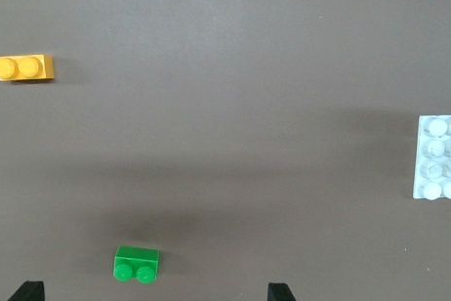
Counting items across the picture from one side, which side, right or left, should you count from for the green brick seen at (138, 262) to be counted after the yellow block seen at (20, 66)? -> left
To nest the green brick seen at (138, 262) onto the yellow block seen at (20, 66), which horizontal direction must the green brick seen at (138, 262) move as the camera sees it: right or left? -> left
